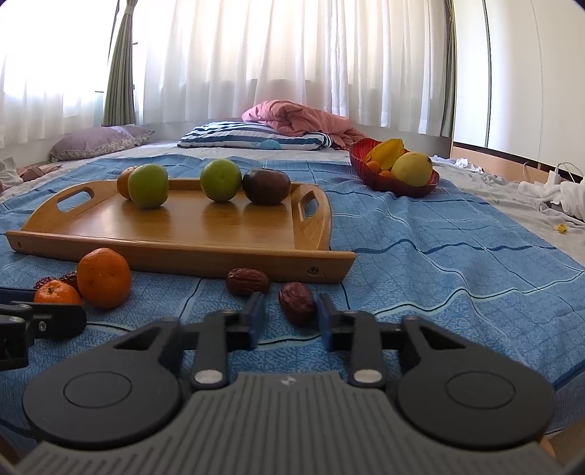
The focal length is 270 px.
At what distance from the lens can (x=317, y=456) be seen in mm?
34

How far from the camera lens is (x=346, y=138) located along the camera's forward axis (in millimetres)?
1484

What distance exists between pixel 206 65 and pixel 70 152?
39.52 inches

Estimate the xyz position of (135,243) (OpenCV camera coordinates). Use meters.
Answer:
(-0.121, 0.008, 0.190)

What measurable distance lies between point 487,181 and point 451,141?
0.90m

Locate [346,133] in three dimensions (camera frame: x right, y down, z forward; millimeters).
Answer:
(334, -583, 1501)

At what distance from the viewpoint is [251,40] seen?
1420mm

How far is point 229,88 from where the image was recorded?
155.6 cm

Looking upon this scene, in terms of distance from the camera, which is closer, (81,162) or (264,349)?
(264,349)

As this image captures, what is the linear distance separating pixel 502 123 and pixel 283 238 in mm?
1396

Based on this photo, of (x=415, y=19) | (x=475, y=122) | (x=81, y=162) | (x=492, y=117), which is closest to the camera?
(x=81, y=162)

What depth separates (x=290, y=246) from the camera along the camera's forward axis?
0.25 m

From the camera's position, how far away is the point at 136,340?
0.07 meters

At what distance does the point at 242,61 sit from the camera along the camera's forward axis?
147.4cm

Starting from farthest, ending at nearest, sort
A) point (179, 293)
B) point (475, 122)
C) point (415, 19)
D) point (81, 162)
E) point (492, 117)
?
point (415, 19), point (475, 122), point (492, 117), point (81, 162), point (179, 293)

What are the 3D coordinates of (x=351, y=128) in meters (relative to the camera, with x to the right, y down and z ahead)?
(0.383, -0.644, 1.577)

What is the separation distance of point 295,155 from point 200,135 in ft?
1.64

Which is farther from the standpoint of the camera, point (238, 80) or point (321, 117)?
point (238, 80)

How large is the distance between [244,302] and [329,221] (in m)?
0.11

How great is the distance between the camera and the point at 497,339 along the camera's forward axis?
125 mm

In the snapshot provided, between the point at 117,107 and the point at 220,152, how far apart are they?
3.387ft

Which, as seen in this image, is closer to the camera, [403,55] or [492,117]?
[492,117]

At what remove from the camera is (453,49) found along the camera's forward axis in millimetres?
1327
